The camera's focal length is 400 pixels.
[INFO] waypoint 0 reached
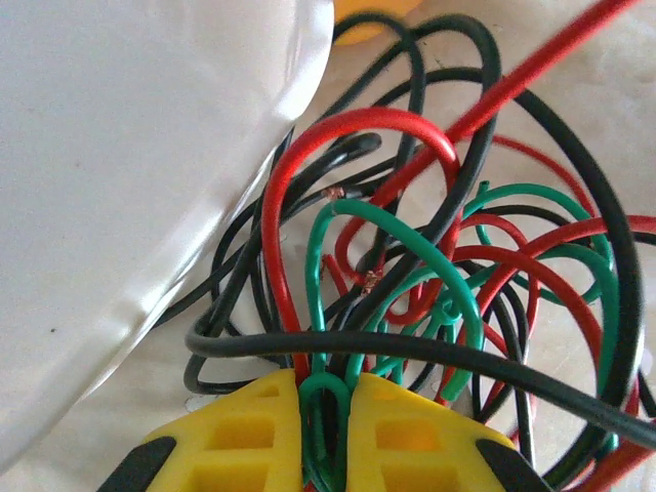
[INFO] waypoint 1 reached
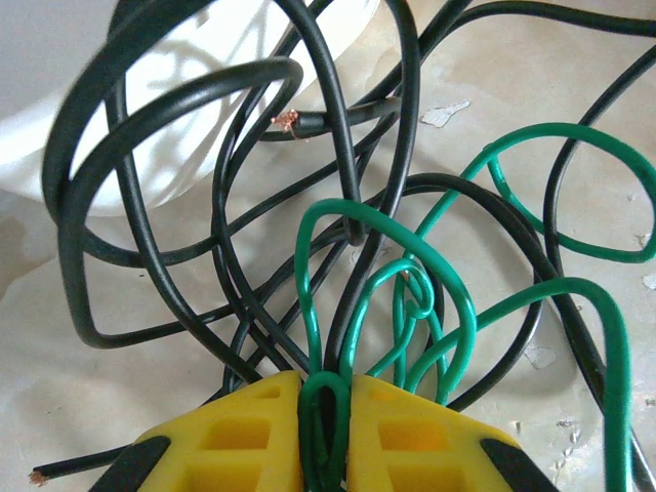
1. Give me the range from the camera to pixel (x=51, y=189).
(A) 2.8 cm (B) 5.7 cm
(B) 5.7 cm
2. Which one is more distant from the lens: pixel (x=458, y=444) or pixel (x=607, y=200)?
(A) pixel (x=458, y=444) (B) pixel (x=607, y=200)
(B) pixel (x=607, y=200)
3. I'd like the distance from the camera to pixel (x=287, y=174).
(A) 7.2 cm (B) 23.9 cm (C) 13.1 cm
(C) 13.1 cm
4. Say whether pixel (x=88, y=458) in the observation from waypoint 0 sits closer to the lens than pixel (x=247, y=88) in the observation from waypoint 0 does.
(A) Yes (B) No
(A) Yes
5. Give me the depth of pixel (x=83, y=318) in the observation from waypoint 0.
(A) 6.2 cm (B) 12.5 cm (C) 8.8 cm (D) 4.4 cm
(B) 12.5 cm
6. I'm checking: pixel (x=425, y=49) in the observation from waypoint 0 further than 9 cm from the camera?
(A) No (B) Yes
(B) Yes
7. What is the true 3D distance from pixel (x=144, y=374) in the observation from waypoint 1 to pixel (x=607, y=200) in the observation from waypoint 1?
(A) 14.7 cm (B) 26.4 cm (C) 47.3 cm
(A) 14.7 cm
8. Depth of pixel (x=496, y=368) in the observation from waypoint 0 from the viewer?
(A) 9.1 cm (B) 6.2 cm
(B) 6.2 cm
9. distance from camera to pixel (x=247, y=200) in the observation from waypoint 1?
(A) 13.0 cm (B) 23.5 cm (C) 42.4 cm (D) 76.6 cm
(A) 13.0 cm
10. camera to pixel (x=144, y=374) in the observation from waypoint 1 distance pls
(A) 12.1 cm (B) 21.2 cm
(A) 12.1 cm
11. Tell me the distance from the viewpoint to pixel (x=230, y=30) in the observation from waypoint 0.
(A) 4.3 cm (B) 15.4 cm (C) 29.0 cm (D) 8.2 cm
(B) 15.4 cm
